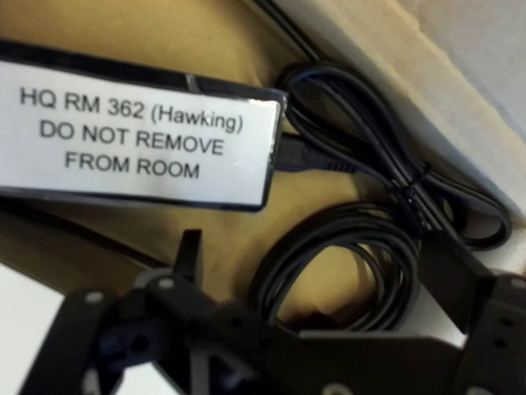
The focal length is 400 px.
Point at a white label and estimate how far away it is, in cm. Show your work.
Location: (69, 132)
Edge pixels: (103, 192), (119, 83)
Span in pixels = sqrt((119 - 103)**2 + (192 - 83)**2) = 110 px
True span ~ 3.7 cm
Distance = focal length * true span / span in pixels = 400 * 3.7 / 110 = 13.5 cm
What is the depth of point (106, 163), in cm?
13.7
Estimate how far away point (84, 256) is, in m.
0.164
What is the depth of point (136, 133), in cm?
13.6
